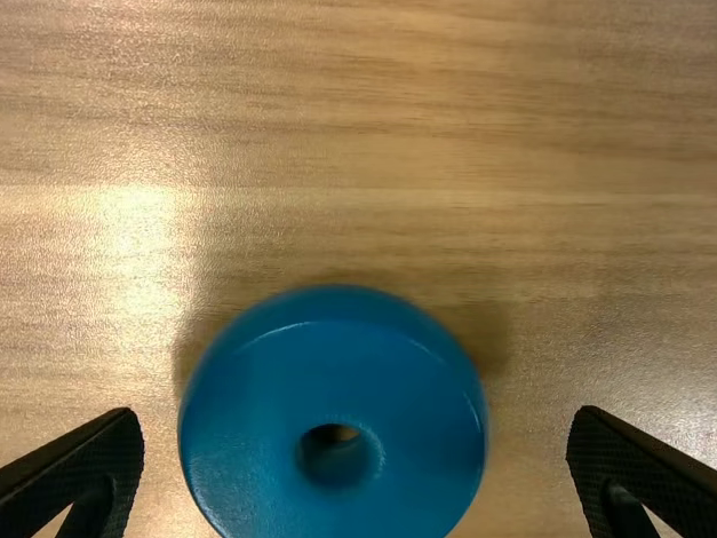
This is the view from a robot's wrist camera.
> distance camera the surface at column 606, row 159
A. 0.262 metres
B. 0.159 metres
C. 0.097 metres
C
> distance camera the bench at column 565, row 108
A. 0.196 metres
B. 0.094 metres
B
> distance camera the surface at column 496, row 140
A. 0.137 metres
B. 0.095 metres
B
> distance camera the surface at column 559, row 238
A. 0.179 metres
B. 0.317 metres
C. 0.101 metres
C
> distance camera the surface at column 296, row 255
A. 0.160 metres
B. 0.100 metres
B
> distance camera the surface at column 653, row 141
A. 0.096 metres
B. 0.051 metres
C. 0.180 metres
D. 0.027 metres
A
